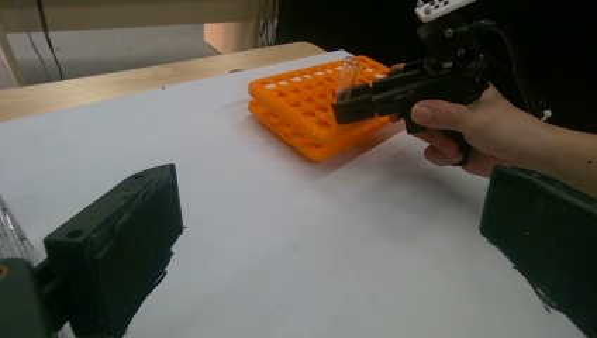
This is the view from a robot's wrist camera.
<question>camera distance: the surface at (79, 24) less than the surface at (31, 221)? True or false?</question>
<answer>False.</answer>
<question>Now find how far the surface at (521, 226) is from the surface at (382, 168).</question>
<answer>~0.289 metres</answer>
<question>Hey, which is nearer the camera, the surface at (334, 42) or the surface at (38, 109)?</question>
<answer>the surface at (38, 109)</answer>
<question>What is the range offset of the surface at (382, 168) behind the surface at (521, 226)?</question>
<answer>Approximately 0.286 metres.</answer>
